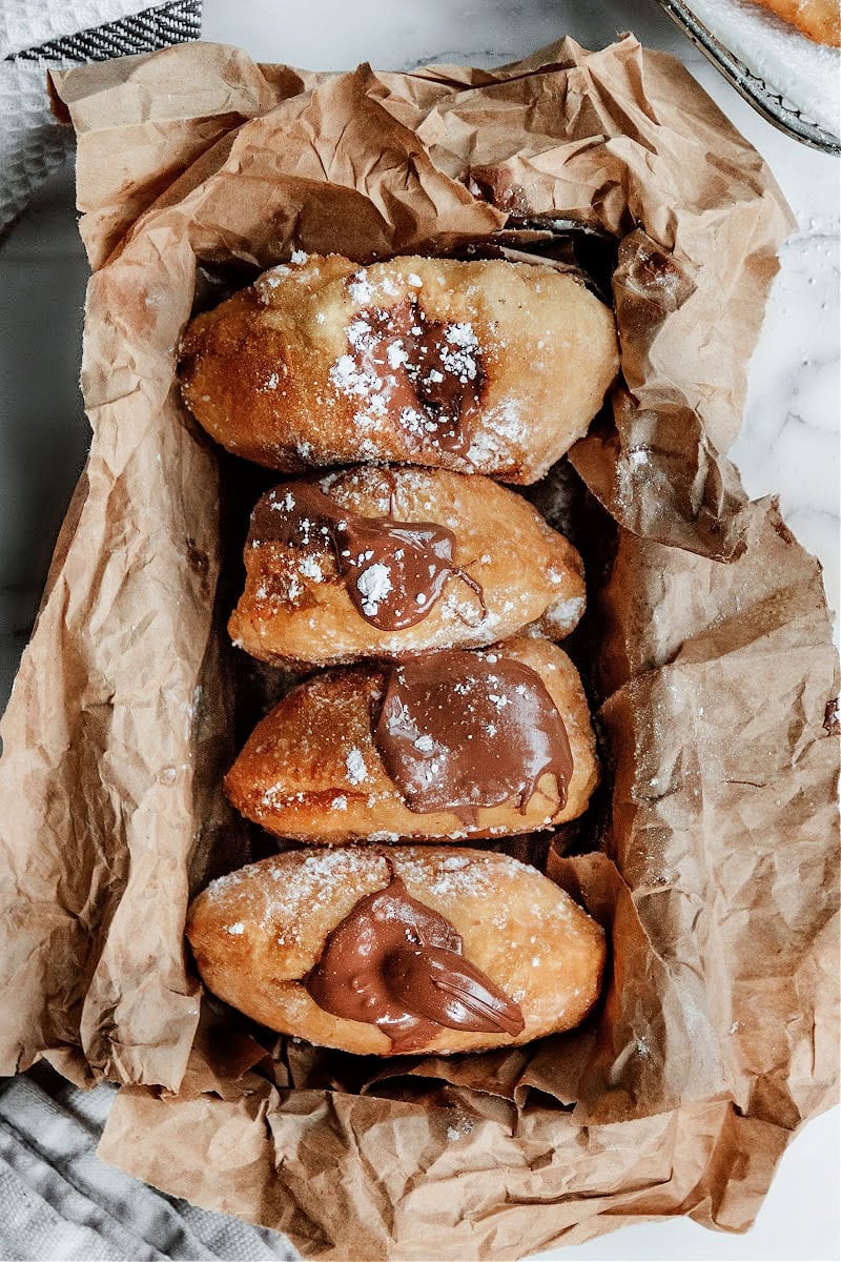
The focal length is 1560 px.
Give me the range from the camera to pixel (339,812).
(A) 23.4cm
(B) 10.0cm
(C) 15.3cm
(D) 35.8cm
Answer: D
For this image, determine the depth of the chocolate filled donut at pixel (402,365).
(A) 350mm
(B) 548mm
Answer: A
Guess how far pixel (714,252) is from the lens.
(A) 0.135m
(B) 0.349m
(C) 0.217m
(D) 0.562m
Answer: B
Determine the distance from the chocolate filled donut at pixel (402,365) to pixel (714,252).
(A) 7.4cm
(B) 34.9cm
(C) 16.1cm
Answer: A
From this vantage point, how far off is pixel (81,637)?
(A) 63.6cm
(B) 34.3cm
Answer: B
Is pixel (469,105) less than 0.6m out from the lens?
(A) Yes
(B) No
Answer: A
